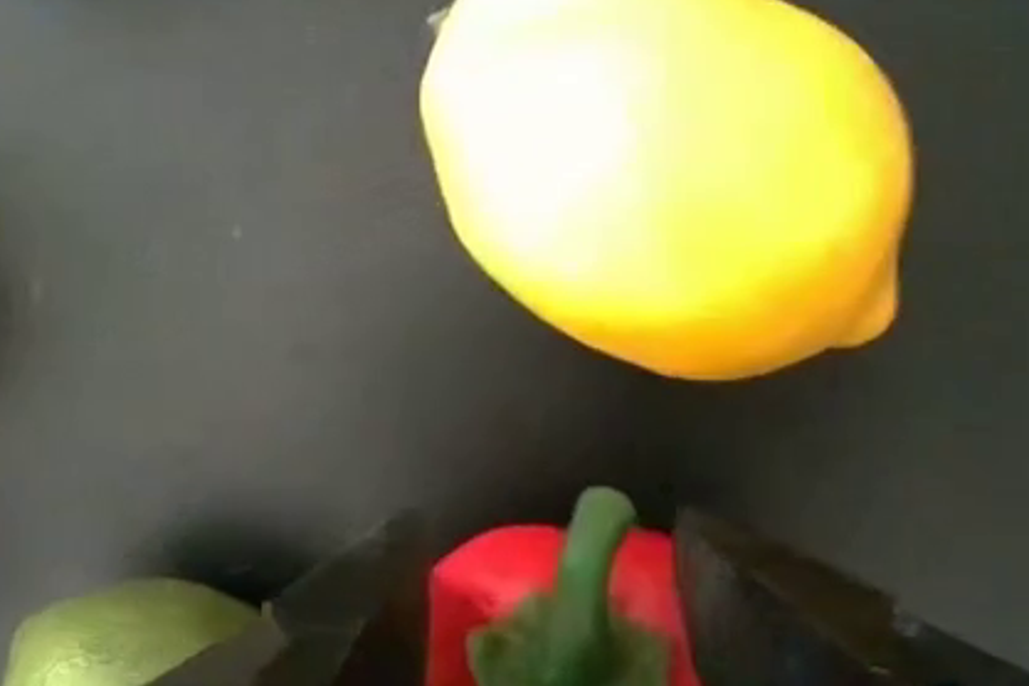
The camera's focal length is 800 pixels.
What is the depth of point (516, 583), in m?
0.107
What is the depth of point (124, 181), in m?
0.136
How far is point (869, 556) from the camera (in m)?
0.140
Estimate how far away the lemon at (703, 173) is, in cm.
9.2
